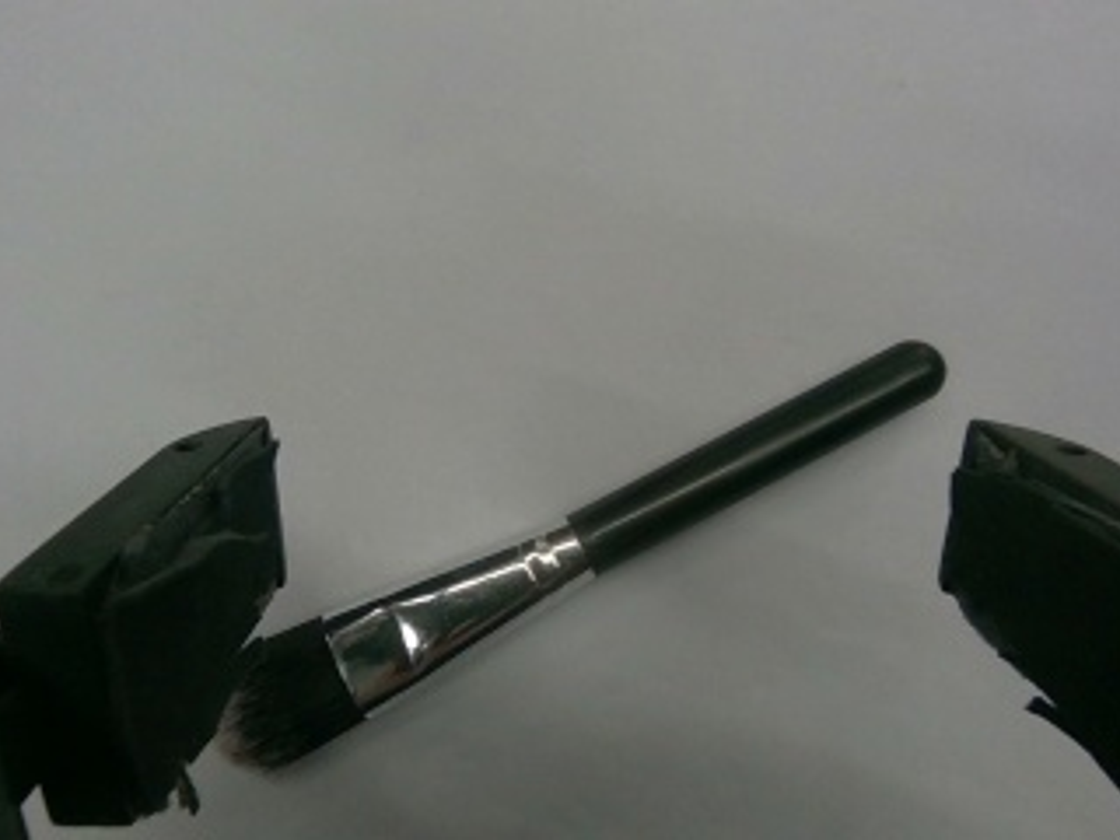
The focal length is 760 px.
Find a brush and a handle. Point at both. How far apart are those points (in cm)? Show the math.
Brush: pixel (355, 656), depth ~ 12.8 cm
Handle: pixel (691, 488), depth ~ 13.4 cm
Gap in the image plane ~ 6.4 cm
Depth gap = 13.4 - 12.8 = 0.6 cm
Distance = sqrt(gap in the image plane**2 + depth gap**2) = sqrt(6.4**2 + 0.6**2) = 6.4 cm
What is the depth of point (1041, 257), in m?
0.152
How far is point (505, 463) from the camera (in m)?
0.144
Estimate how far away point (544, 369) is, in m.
0.148
